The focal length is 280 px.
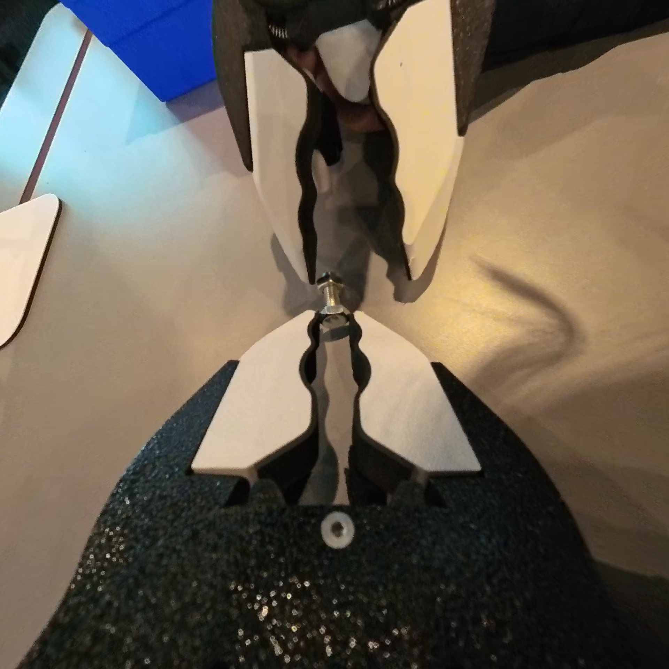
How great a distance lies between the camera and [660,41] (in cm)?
14.4

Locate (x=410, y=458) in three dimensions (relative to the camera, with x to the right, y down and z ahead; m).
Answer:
(0.018, 0.029, 0.066)

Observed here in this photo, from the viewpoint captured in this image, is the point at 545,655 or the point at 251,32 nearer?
the point at 545,655

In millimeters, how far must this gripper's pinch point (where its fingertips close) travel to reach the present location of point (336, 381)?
33

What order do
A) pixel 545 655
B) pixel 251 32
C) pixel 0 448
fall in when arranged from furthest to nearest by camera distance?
pixel 0 448
pixel 251 32
pixel 545 655

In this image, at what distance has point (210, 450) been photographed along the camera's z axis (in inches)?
2.64

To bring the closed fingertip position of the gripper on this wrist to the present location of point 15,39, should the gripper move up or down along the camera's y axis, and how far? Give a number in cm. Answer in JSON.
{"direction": "up", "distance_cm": 88.2}

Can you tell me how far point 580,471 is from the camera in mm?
105

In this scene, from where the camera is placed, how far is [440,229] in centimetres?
11.9

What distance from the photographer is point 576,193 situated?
13.5cm

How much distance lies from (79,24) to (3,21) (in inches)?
32.35

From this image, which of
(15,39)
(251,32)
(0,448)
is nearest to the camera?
(251,32)

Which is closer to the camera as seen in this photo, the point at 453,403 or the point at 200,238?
the point at 453,403

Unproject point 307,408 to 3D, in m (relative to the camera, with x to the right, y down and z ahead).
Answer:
(-0.007, 0.020, 0.078)

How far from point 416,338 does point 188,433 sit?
0.345 ft

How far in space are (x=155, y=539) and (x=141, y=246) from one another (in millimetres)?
240

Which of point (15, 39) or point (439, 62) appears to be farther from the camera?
point (15, 39)

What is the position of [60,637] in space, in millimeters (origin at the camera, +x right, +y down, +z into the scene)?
(-40, 44, 41)

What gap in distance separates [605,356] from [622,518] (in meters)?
0.058

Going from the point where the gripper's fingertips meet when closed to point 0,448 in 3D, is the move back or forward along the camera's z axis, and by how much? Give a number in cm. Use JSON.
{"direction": "forward", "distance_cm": 6.3}

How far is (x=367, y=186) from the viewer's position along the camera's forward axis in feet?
0.574

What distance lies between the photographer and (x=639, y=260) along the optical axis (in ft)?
0.391

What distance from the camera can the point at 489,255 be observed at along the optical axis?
140mm

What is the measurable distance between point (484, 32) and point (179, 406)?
0.702 ft

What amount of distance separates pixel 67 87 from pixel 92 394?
457mm

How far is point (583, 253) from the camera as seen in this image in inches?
4.98

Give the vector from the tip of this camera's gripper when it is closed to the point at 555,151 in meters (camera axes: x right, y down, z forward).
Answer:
(0.114, -0.085, 0.000)
